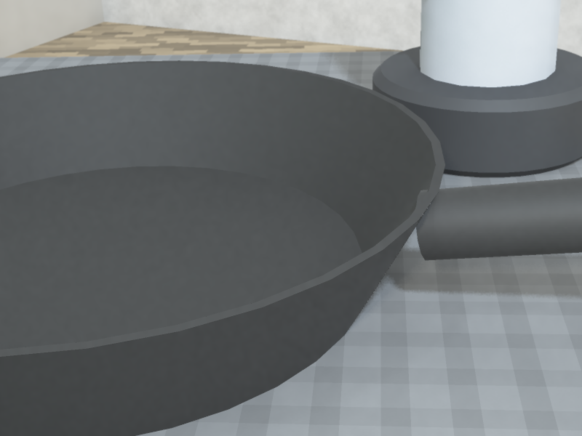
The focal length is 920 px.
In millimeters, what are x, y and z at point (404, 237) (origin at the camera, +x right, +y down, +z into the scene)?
(32, 6, 258)

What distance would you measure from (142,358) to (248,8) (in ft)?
11.157

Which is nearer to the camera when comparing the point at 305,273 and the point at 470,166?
the point at 305,273

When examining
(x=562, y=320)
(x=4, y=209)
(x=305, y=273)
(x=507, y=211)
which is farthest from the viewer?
(x=4, y=209)

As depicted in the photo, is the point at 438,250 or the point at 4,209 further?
the point at 4,209

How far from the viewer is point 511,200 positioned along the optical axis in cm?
26.3

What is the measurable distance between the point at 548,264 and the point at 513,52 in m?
0.110

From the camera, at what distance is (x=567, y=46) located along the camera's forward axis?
2991 millimetres

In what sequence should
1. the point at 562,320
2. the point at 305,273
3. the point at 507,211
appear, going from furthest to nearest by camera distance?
the point at 305,273 > the point at 562,320 > the point at 507,211

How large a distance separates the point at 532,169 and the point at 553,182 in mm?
131

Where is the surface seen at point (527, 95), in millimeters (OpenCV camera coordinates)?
(99, -51, 385)

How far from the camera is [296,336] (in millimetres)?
245

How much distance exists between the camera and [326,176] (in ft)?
1.223

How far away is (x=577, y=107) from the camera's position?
15.29 inches

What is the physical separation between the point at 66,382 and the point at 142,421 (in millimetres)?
32

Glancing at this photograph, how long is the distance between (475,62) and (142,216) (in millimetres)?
156

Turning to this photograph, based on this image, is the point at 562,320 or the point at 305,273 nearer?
the point at 562,320

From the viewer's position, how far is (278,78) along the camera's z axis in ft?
1.308

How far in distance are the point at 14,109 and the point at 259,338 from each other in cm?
22.2

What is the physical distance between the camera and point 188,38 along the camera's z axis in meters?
3.550

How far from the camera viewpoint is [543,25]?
1.287 feet

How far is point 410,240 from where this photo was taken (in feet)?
1.135

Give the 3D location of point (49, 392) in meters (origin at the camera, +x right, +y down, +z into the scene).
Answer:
(-0.058, 0.042, 0.220)
